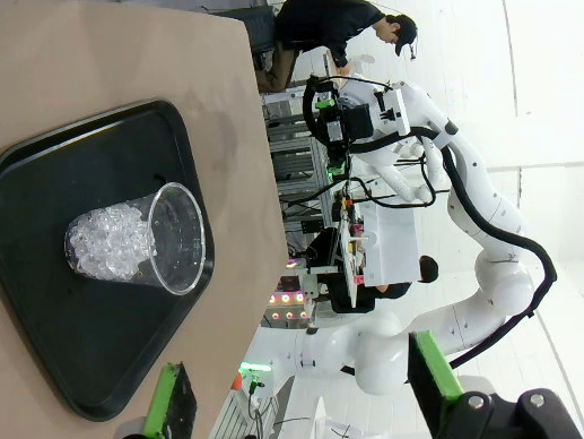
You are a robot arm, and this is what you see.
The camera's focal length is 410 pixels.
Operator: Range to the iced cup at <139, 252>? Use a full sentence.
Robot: In camera coordinates, the iced cup at <139, 252> has a depth of 0.300 meters.
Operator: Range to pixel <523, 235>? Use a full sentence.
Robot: In camera coordinates, pixel <523, 235> has a depth of 0.716 meters.
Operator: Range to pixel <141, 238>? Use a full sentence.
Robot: In camera coordinates, pixel <141, 238> has a depth of 0.296 meters.
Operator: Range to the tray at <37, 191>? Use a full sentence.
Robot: In camera coordinates, the tray at <37, 191> has a depth of 0.298 meters.
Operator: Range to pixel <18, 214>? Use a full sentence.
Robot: In camera coordinates, pixel <18, 214> has a depth of 0.277 meters.
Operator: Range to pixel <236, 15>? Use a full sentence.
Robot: In camera coordinates, pixel <236, 15> has a depth of 2.301 meters.
